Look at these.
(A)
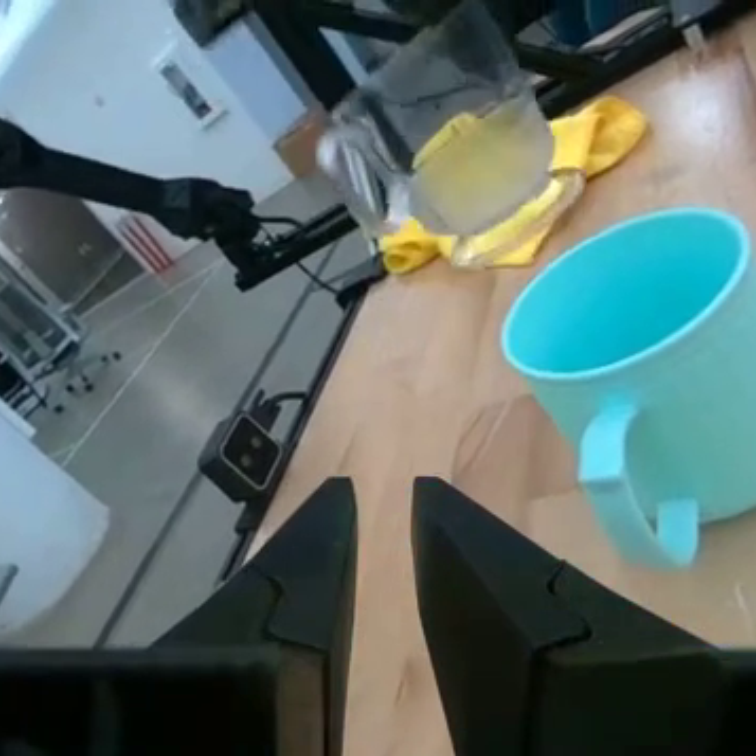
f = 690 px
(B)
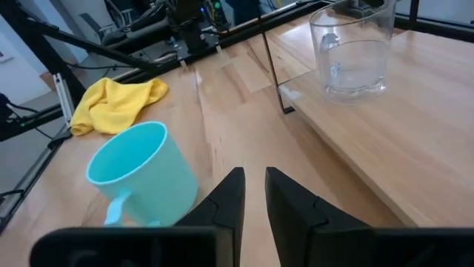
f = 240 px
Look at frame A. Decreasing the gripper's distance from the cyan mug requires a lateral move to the right.
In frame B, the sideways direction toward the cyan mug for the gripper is left.
